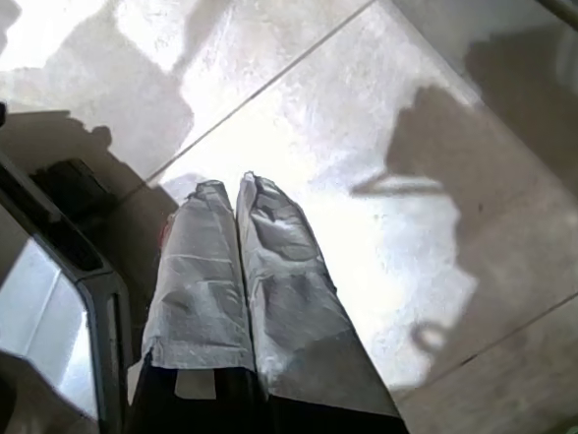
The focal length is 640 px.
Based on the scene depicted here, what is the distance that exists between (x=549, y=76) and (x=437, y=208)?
0.22 meters

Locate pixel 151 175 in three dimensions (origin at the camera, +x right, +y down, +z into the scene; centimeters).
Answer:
(-14.9, -4.4, 67.1)

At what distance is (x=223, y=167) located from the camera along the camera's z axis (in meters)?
0.66

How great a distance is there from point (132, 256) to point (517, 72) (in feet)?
1.35

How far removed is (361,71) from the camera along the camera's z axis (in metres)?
0.64

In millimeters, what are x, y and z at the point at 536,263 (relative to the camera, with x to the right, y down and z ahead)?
(224, 43, 630)

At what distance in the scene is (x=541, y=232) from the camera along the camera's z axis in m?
0.63

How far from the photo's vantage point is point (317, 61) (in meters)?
0.65

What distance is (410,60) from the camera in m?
0.63

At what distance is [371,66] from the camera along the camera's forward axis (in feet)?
2.10

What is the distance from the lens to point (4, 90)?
2.268 feet

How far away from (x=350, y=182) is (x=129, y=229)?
24.0cm

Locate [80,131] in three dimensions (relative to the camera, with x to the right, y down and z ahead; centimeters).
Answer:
(-23.2, -9.5, 68.0)

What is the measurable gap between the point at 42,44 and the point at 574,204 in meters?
0.56

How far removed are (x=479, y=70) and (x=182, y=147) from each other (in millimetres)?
294

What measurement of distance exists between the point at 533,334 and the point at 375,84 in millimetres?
278

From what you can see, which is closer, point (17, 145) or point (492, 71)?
point (492, 71)

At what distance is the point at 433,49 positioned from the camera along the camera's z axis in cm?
62.8

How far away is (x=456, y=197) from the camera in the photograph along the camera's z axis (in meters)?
0.64
